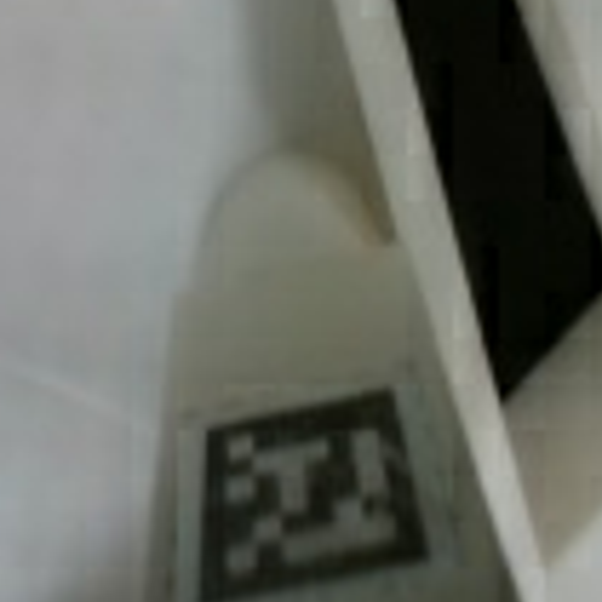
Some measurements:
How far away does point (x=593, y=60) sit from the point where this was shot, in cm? 11.2
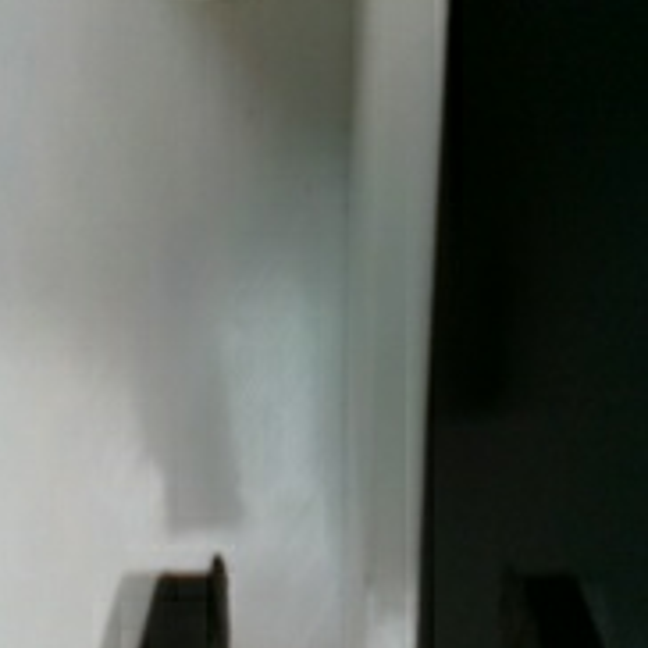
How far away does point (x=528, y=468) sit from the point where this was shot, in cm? 10.3
